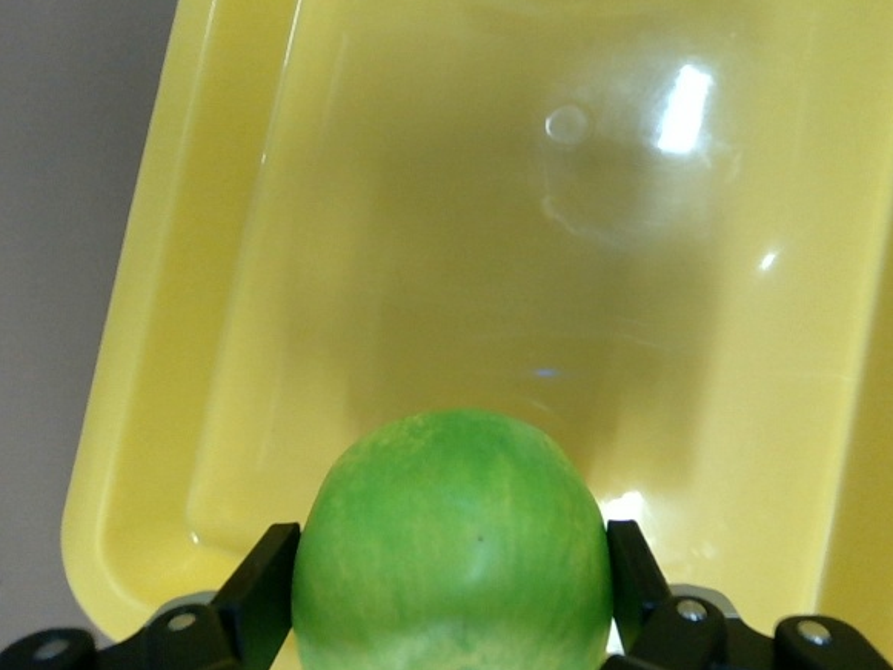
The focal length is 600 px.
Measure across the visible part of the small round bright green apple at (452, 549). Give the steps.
Physical size ≈ 7.0 cm
Endpoints: (298, 549), (607, 549)
Size in the image = 607 − 298 = 309 px
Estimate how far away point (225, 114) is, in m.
0.201
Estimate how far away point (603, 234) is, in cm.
19.9
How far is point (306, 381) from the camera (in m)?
0.209
